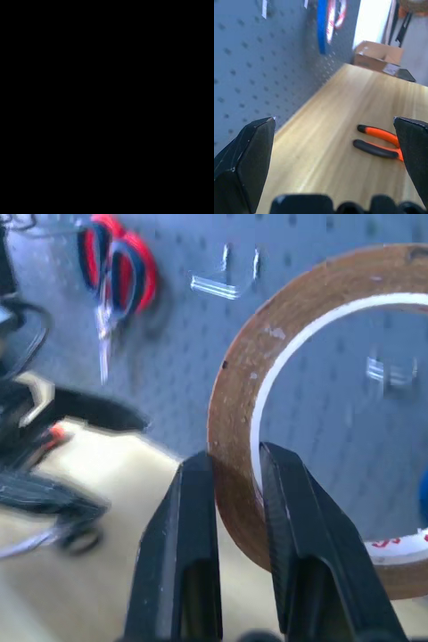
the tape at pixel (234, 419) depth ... 9.8 centimetres
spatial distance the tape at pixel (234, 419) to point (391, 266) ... 5.8 centimetres
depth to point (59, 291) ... 43.5 centimetres
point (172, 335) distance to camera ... 35.3 centimetres
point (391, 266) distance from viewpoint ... 9.3 centimetres
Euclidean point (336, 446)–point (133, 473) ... 25.5 centimetres
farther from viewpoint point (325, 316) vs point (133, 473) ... Point (133, 473)
